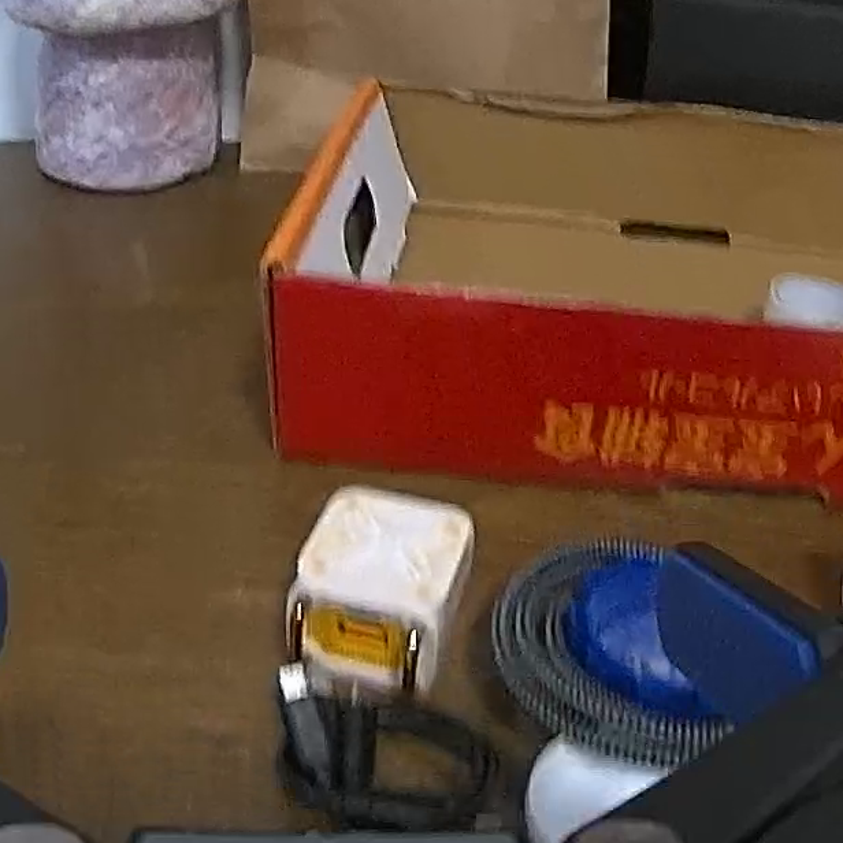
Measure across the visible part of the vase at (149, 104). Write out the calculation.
Real size ≈ 10.3 cm
Edges: (37, 104), (218, 104)
Size in the image = 218 − 37 = 181 px
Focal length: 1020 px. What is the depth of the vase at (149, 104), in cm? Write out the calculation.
Depth = focal length × real size ÷ size in the image = 1020 × 10.3 ÷ 181 = 58.0 cm
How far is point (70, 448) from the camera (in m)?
0.352
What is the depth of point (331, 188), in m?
0.393
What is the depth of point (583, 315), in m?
0.299
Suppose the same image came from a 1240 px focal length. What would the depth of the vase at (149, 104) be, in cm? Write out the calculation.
Depth = focal length × real size ÷ size in the image = 1240 × 10.3 ÷ 181 = 70.6 cm
